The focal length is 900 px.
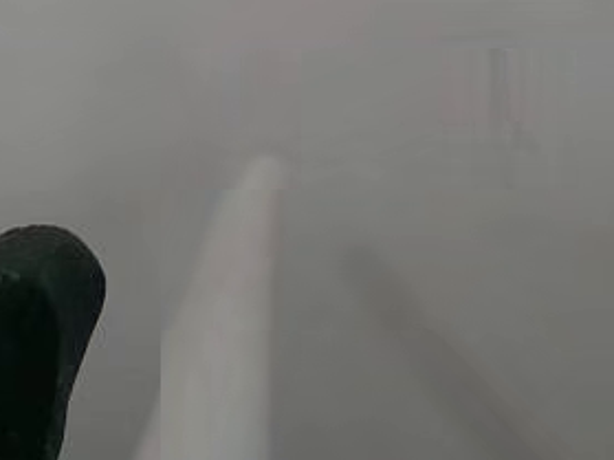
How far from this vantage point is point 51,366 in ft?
0.282

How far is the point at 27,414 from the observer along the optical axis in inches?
3.15

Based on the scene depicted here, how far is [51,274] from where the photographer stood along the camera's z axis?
88 millimetres

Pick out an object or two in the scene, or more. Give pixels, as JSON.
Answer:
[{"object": "white bar", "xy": [203, 419]}]

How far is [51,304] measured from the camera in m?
0.086
